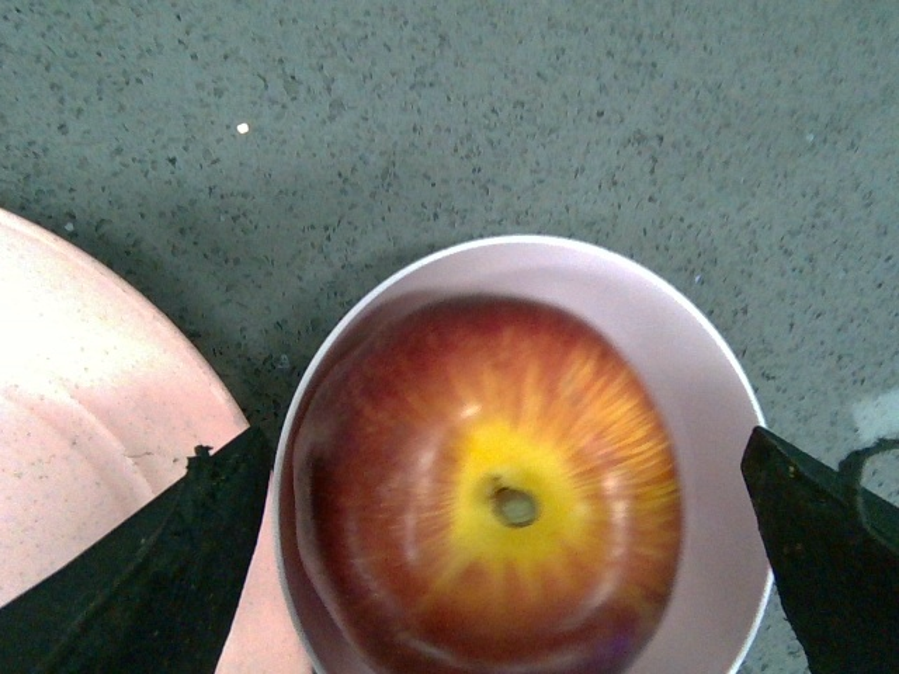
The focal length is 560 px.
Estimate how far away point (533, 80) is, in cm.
19.5
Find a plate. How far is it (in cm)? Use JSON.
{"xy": [110, 399], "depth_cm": 13.8}
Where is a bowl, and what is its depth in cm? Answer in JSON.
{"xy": [688, 368], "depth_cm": 13.3}
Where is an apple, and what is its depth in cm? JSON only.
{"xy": [485, 471], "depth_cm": 9.2}
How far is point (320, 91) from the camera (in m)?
0.175
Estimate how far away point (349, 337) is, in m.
0.110
